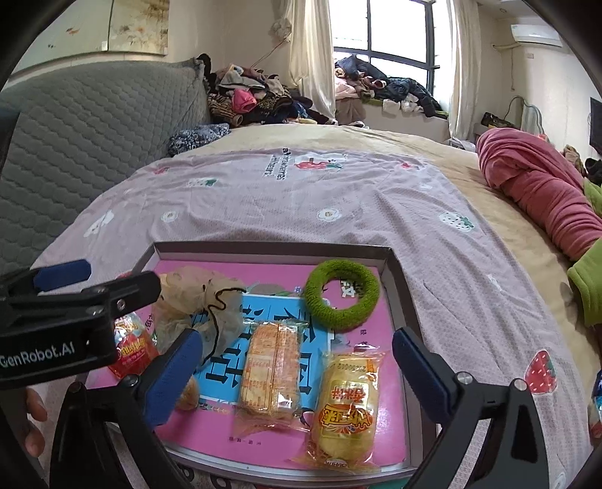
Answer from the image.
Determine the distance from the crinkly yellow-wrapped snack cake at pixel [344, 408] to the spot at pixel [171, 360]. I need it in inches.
roughly 4.3 inches
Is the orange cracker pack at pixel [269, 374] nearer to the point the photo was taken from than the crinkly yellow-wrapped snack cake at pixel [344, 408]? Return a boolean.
false
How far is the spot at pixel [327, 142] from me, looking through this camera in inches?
roughly 32.3 inches
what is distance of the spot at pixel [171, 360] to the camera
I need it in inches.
roughly 3.1 inches
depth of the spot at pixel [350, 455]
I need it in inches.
roughly 4.0 inches
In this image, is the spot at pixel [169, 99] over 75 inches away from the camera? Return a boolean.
false
